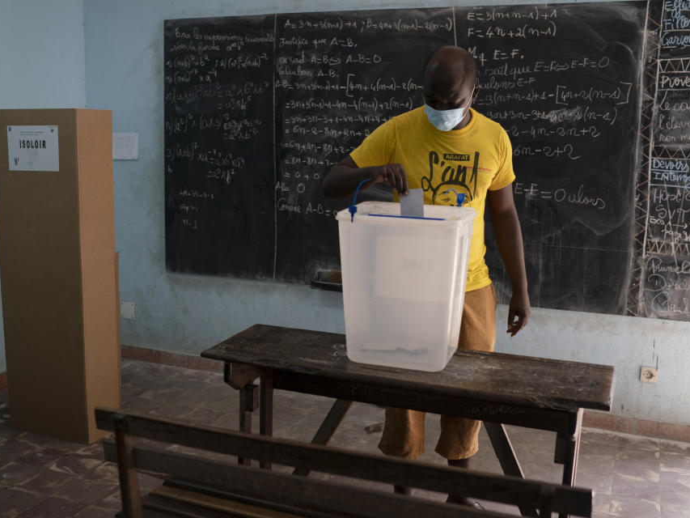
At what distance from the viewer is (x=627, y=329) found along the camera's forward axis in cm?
297

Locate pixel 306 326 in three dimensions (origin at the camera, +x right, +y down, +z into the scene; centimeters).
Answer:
(-21, 38, 353)

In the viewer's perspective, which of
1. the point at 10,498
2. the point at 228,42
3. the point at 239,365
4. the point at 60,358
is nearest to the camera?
the point at 239,365

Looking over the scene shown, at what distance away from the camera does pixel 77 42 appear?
147 inches

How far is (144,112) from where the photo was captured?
12.1ft

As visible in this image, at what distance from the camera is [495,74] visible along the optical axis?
299cm

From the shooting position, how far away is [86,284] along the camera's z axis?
265 cm

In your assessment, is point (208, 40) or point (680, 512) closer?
point (680, 512)

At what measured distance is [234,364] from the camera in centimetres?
171

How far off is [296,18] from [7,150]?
1.55m

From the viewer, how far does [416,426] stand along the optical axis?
1979 millimetres

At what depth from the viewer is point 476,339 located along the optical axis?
6.38ft

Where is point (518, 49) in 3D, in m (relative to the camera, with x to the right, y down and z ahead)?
(0.80, -0.97, 2.93)

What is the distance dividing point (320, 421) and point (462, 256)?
69.2 inches

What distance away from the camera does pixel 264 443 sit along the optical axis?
1.04 meters

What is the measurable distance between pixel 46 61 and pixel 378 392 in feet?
9.65

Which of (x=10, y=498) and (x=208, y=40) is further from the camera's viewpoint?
(x=208, y=40)

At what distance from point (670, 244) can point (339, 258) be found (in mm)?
1603

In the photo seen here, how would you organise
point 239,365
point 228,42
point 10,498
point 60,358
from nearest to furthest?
point 239,365
point 10,498
point 60,358
point 228,42

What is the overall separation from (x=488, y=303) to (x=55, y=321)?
1.84 meters

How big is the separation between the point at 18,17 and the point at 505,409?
317cm

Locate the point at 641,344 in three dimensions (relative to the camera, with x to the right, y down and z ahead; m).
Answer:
(1.38, 0.40, 2.95)

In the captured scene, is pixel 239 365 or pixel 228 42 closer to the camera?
pixel 239 365
